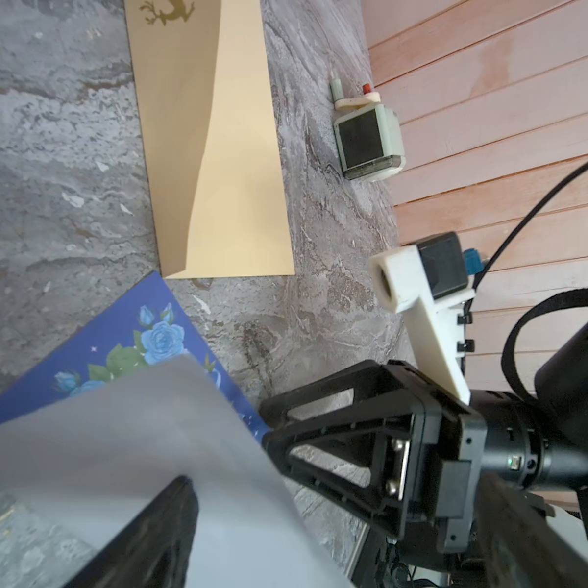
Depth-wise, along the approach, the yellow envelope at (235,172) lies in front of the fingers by 151 millimeters.
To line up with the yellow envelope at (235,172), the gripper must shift left.
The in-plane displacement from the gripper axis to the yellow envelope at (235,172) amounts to 62 millimeters to the left and 62 millimeters up.
